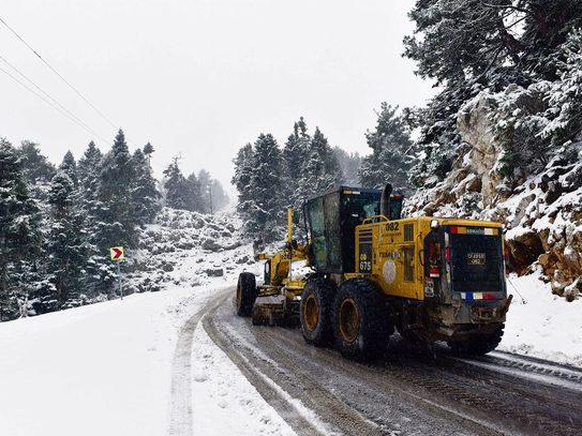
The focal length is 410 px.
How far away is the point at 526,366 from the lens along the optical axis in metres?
6.37

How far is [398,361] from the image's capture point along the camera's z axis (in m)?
7.01

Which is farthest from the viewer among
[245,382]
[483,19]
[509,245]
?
[483,19]

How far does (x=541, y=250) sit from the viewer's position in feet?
34.4

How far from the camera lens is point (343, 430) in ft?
13.8

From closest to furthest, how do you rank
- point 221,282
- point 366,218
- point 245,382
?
point 245,382, point 366,218, point 221,282

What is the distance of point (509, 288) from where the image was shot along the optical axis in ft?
34.3

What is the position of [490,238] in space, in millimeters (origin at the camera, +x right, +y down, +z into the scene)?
(3244, 333, 6766)

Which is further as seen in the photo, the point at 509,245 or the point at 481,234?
the point at 509,245

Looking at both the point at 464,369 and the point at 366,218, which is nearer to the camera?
the point at 464,369

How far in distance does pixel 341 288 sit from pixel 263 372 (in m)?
2.11

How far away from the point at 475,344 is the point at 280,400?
4.01 m

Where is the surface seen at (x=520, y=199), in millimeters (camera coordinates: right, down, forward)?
(6157, -488, 11181)

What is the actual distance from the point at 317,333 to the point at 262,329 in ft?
8.70

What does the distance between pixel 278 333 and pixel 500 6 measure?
11980 millimetres

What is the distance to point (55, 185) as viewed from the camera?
3102cm

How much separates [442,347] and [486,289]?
7.23 ft

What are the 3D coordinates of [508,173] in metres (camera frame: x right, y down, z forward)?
(6.16, -1.27, 11.79)

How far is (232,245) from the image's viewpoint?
5508cm

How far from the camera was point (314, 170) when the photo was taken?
5105 cm

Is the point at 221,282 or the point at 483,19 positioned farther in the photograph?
the point at 221,282

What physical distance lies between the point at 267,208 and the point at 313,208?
139 feet

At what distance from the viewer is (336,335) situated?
7.56 metres
